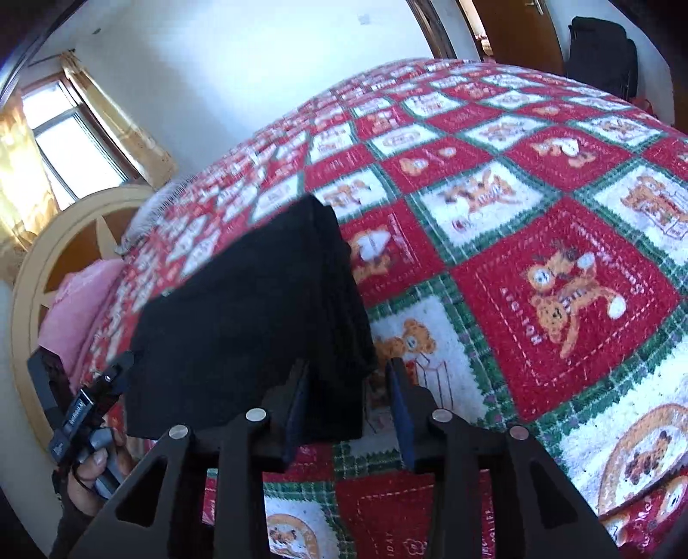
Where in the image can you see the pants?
(241,326)

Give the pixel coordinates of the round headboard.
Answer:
(47, 262)

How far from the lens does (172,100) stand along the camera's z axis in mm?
1465

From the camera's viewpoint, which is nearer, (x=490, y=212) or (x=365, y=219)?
(x=490, y=212)

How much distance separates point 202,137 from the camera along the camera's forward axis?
5.989 ft

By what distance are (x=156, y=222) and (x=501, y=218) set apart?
1442 millimetres

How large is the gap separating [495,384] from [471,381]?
12 mm

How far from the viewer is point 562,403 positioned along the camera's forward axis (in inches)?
2.70

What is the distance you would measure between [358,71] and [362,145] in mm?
2109

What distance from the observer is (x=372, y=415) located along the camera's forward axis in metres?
0.125

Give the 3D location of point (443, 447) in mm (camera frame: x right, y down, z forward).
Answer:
(27, 42, 62)

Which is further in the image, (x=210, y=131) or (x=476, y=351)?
(x=210, y=131)

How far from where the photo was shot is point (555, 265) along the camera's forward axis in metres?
0.100

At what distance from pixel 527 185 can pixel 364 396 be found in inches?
6.76

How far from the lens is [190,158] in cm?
193.7

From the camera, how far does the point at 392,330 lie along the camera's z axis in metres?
0.144

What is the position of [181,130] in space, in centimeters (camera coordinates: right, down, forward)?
(-151.9, -151.6, 171.4)

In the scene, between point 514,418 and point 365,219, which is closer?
point 514,418

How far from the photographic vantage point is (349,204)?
0.796 feet
